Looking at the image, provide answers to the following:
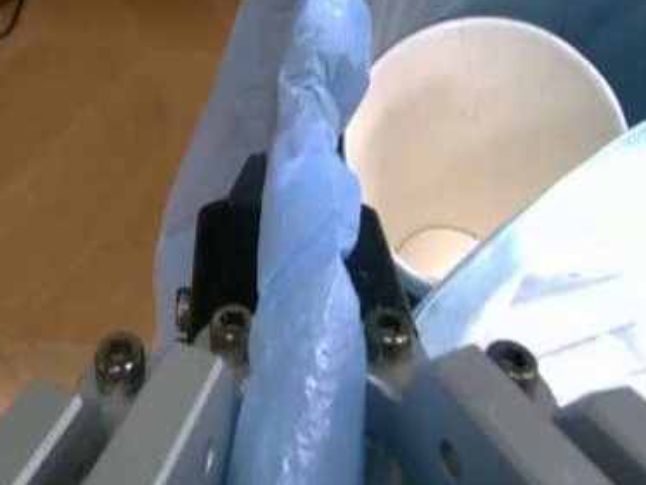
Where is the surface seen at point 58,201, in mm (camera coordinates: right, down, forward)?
(-409, -46, 825)

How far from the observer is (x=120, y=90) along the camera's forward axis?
907mm

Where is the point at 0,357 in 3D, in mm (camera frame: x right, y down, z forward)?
(-453, 124, 746)

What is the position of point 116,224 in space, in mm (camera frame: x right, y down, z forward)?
(-323, -21, 853)

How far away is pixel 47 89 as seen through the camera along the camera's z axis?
858mm

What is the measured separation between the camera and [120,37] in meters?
0.930

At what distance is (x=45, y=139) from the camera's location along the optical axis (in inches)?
33.05

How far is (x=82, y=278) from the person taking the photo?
814 millimetres

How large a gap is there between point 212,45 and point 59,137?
0.975ft

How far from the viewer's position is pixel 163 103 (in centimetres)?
93.1

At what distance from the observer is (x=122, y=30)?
0.933m

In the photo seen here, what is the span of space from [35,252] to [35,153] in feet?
0.403

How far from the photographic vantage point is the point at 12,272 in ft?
2.549

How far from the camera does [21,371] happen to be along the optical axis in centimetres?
75.1

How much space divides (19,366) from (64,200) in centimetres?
19.9
